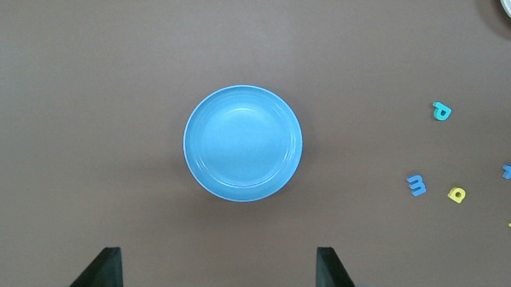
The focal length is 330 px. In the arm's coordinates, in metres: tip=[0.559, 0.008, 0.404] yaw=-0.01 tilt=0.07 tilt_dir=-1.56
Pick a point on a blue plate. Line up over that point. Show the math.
Blue plate: pixel (242, 143)
Where the gripper would land: (234, 128)
Error right in the picture: about 0.013 m
Error up in the picture: about -0.026 m
Picture right, in the arm's axes = (cos(yaw), sin(yaw)) = (cos(-0.01), sin(-0.01)) = (1.000, -0.010)
Picture up, in the arm's axes = (-sin(yaw), cos(yaw)) = (0.010, 1.000)
Move = error right * picture right + error up * picture up = 0.013 * (1.000, -0.010) + (-0.026) * (0.010, 1.000) = (0.013, -0.026) m
Target = tip + move = (0.559, 0.008) + (0.013, -0.026) = (0.572, -0.018) m
Distance to move = sqrt(0.013^2 + (-0.026)^2) = 0.029 m
Lined up to begin with (within 0.02 m)? 0.029 >= 0.02, so no
